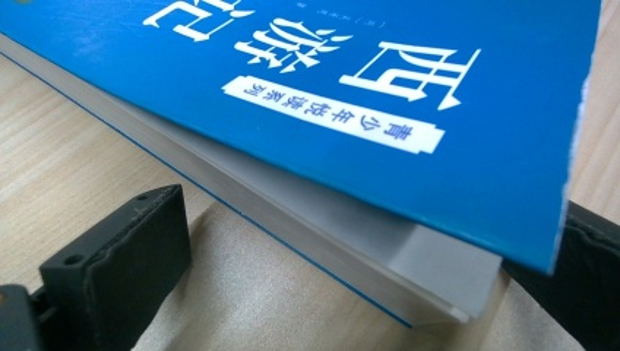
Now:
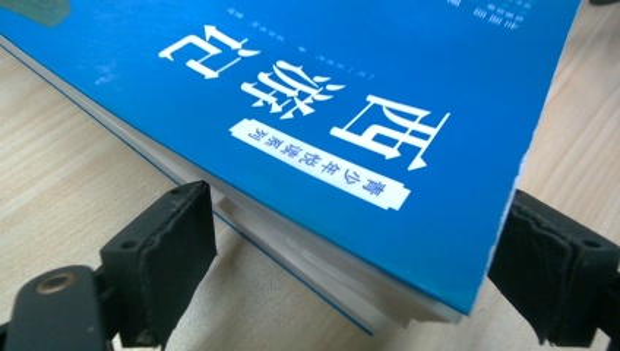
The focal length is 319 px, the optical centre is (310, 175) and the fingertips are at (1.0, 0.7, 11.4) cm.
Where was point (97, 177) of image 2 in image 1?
[83, 167]
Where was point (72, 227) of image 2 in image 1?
[54, 222]
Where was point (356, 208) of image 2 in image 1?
[378, 155]
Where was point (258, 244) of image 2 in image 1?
[265, 227]
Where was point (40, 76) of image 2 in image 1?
[24, 69]
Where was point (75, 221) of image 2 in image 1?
[58, 216]
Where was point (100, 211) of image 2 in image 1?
[86, 203]
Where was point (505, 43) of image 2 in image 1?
out of view
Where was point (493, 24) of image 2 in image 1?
out of view
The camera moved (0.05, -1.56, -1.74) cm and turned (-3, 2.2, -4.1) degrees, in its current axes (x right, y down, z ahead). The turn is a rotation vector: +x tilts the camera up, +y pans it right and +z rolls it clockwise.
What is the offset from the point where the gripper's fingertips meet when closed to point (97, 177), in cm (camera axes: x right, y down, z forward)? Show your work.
In image 1: (83, 167)
Lens distortion: small
With the camera's turn undone = (83, 167) rotated by (3, -2.2, 4.1) degrees = (65, 133)
Disparity in y = 133 - 177 = -44 px
Pixels from centre = 133 - 175 = -42 px
Depth = (focal length * move down - pixels from centre * move ahead) / disparity = (319 * (-1.56) - (-42) * (-1.74)) / (-44) = (-497.64 - 73.08) / (-44) = -570.72 / (-44) = 13.0 cm
Right of the camera = (x - centre x) * depth / focal length = (97 - 310) * 13.0 / 319 = -8.7 cm
Down from the camera = (y - centre y) * depth / focal length = (177 - 175) * 13.0 / 319 = 0.1 cm
Offset = (right, down, depth) - fingertips = (-8.7, 0.1, 13.0) - (1.0, 0.7, 11.4) = (-9.7, -0.6, 1.6) cm
Between the fingers? no
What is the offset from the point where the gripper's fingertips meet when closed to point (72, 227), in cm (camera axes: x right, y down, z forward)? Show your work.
In image 1: (54, 222)
Lens distortion: small
With the camera's turn undone = (54, 222) rotated by (3, -2.2, 4.1) degrees = (32, 187)
Disparity in x = 32 - 72 = -40 px
Pixels from centre = 32 - 310 = -278 px
Depth = (focal length * move right - pixels from centre * move ahead) / disparity = (319 * 0.05 - (-278) * (-1.74)) / (-40) = (15.95 - 483.72) / (-40) = -467.77 / (-40) = 11.7 cm
Right of the camera = (x - centre x) * depth / focal length = (72 - 310) * 11.7 / 319 = -8.7 cm
Down from the camera = (y - centre y) * depth / focal length = (227 - 175) * 11.7 / 319 = 1.9 cm
Offset = (right, down, depth) - fingertips = (-8.7, 1.9, 11.7) - (1.0, 0.7, 11.4) = (-9.7, 1.2, 0.3) cm
Between the fingers? no
